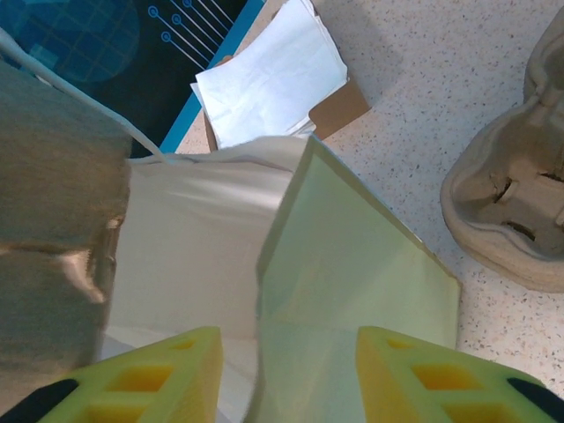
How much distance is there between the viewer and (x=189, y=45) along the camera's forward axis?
2.158 feet

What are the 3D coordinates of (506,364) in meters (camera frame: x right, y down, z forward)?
(0.175, 0.117, 0.268)

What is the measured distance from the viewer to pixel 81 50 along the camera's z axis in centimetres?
55.2

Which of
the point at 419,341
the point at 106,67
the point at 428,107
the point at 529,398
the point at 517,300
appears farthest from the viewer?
the point at 106,67

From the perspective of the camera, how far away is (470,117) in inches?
13.71

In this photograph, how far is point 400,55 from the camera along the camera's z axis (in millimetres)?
423

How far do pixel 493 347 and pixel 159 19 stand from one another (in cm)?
68.3

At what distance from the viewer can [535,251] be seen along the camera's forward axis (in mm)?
204

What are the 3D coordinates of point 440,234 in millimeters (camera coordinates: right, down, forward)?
(149, 19, 327)

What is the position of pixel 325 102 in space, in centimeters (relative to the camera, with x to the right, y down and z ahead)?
(4.9, -12.9, 39.5)

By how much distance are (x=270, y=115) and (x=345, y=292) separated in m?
0.368

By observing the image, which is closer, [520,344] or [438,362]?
[438,362]

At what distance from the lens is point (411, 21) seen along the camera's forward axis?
43.1 cm

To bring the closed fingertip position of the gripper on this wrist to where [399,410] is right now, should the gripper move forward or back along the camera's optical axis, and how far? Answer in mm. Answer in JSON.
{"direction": "back", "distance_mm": 32}

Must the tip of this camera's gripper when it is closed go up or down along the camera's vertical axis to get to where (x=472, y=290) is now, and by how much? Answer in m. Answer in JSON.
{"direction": "down", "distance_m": 0.031}

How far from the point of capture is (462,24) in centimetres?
38.8

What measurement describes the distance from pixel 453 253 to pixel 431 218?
4.0 cm

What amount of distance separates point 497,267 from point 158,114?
63.3 centimetres

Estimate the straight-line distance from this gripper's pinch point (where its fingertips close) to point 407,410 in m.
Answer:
0.040

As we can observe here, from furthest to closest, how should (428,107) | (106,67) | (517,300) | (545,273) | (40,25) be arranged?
(106,67)
(40,25)
(428,107)
(517,300)
(545,273)

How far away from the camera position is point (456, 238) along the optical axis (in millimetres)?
241

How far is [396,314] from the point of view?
0.167 meters

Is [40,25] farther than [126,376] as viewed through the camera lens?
Yes

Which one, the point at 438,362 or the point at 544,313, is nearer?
the point at 438,362

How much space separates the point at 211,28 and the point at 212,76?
0.653 feet

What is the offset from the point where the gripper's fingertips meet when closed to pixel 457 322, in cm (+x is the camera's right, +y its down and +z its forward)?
(14.7, 5.7, 19.8)
